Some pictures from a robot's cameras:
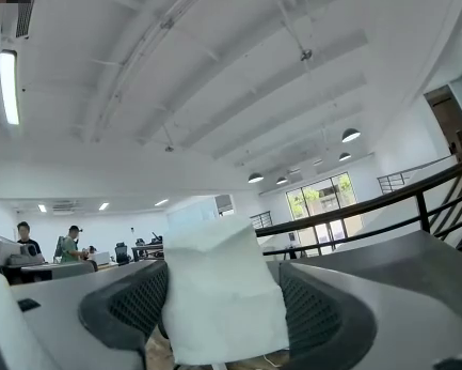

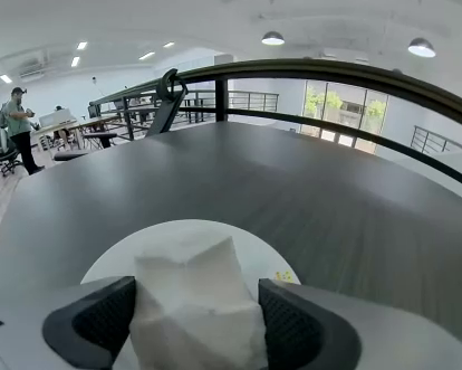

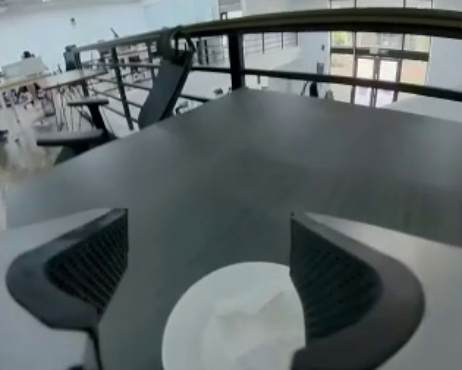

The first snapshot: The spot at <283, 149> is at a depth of 681 centimetres.
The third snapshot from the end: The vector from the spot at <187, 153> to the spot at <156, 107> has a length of 239 centimetres.
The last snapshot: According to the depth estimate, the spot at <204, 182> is 37 centimetres from the camera.
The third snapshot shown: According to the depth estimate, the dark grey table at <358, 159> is 38 centimetres from the camera.
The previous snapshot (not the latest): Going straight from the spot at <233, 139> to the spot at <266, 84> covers 746 centimetres.
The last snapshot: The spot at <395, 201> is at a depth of 29 centimetres.
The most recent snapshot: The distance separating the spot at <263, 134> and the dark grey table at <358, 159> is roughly 20 centimetres.
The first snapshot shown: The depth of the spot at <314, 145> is 687 centimetres.
